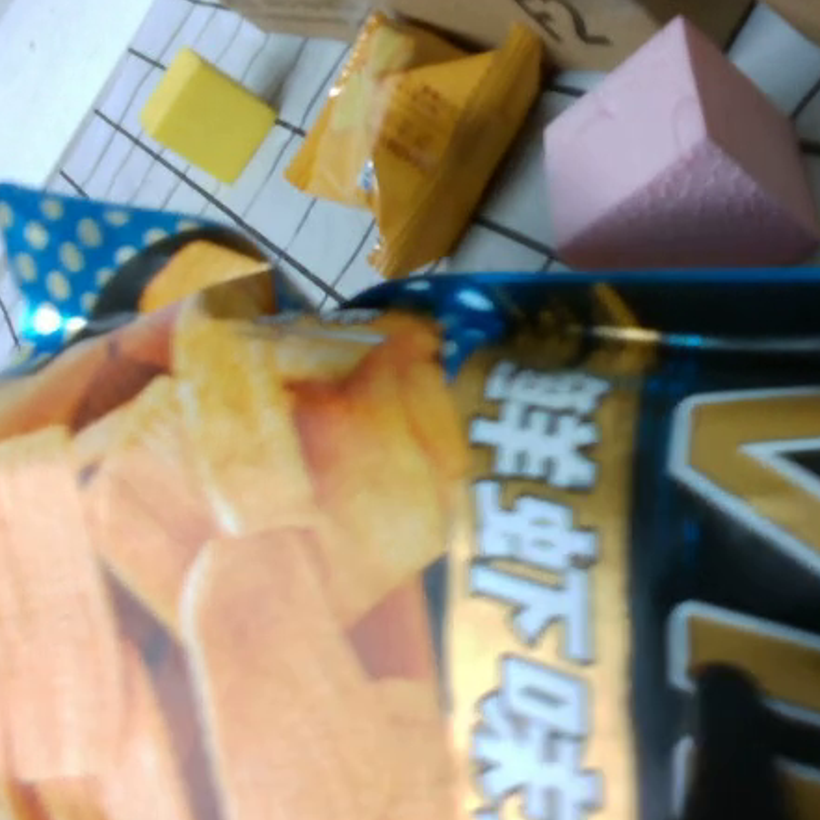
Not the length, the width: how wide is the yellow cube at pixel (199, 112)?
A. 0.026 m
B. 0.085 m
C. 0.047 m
C.
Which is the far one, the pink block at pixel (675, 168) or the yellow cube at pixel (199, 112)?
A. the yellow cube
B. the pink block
A.
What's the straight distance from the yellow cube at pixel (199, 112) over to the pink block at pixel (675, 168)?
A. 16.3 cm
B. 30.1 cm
B.
